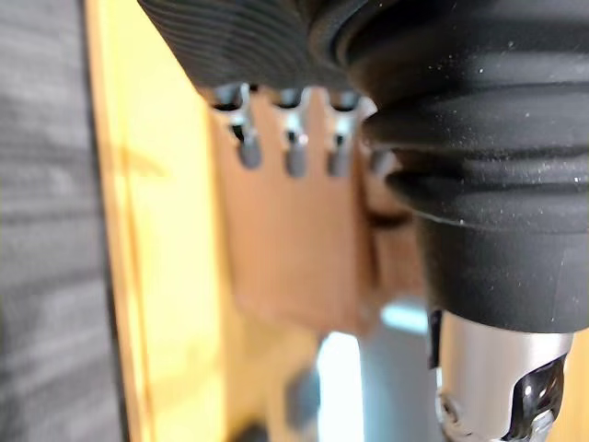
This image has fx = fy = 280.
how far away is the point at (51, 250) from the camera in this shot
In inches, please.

18.1 inches

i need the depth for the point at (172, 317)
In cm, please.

43.3 centimeters

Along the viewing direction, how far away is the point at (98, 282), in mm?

516 millimeters

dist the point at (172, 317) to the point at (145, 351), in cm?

5.5 centimeters

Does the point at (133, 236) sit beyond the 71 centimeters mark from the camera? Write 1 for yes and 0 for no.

0

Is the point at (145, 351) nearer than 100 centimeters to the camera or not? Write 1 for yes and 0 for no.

1

